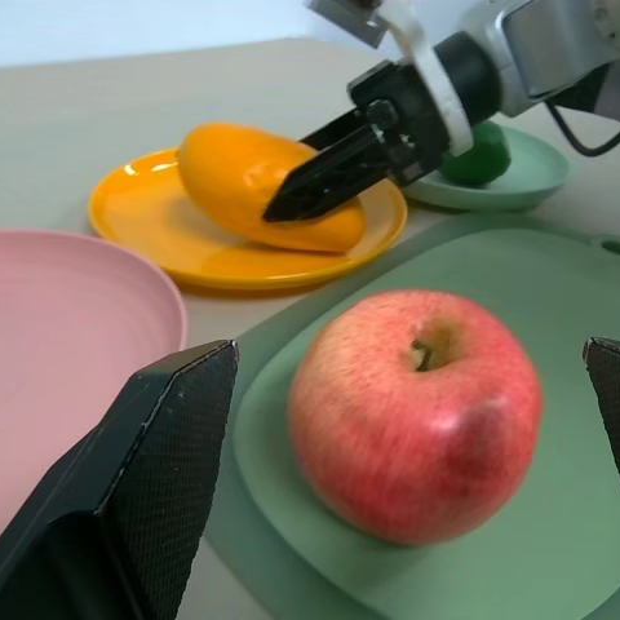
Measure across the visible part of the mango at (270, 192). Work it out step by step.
True size ~ 6.2 cm
Edges: (256, 241), (286, 139)
Size in pixels = sqrt((286 - 256)**2 + (241 - 139)**2) = 106 px
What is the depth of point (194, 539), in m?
0.078
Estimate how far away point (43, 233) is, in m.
0.262
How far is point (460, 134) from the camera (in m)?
0.270
